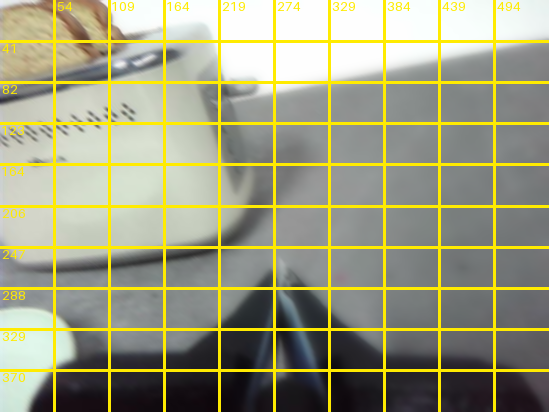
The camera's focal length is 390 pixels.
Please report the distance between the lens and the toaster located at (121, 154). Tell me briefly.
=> The depth is 29.9 cm.
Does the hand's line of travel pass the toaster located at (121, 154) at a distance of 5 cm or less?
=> nope
